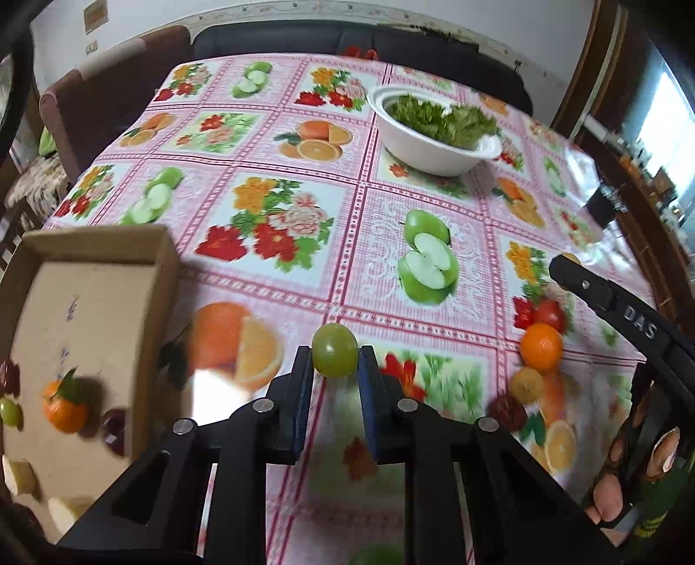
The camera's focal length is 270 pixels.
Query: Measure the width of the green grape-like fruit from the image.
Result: Close to 20mm.
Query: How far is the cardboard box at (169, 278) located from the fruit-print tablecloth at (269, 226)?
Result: About 83mm, straight-line.
